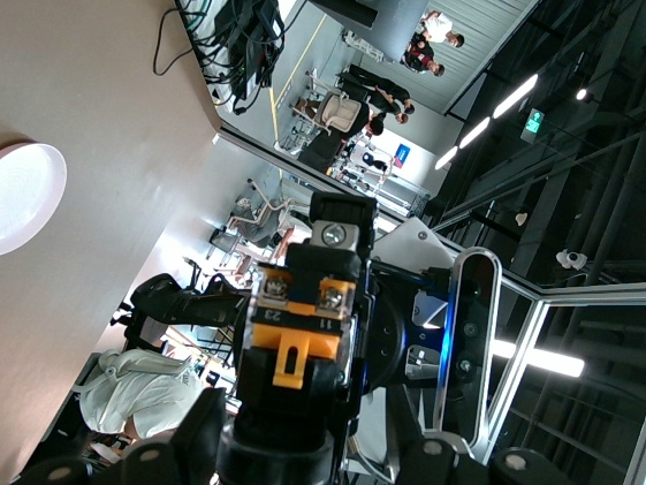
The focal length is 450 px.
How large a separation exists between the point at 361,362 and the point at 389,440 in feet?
0.13

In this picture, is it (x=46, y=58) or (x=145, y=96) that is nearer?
(x=46, y=58)

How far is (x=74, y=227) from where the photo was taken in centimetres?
88.1

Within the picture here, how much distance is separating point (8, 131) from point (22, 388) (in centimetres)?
66.5

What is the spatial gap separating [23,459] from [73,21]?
1.14 m

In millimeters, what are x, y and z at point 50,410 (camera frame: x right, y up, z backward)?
(-727, -448, -1204)

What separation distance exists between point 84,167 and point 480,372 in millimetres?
801

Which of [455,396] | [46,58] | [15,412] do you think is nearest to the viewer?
[455,396]

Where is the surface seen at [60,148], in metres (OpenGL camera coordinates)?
(-0.423, 0.152, -0.724)

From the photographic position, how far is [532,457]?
10.4 cm

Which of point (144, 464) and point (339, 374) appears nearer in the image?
point (144, 464)

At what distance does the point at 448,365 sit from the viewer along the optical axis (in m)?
0.25

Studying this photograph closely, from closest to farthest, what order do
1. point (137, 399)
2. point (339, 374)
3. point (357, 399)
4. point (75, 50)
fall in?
point (339, 374) < point (357, 399) < point (75, 50) < point (137, 399)

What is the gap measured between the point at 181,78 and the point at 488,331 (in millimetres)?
953

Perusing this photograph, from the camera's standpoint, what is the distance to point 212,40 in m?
1.02

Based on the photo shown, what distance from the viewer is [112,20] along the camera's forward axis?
0.69 metres

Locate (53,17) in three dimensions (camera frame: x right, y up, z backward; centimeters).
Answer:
(-35.3, 29.4, -58.7)

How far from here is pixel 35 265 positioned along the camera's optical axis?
0.82 meters

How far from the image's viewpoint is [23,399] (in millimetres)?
1026

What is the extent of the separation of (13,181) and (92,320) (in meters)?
0.64

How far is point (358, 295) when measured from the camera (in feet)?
0.58

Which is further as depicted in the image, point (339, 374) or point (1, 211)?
point (1, 211)

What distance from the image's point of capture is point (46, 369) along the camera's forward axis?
1.07m
